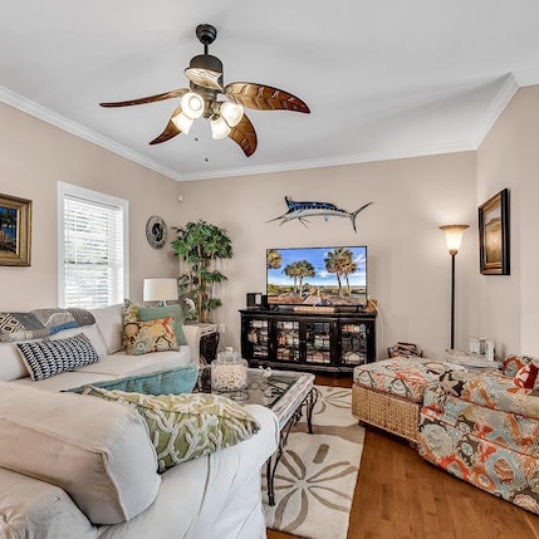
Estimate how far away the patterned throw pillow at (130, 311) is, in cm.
373.8
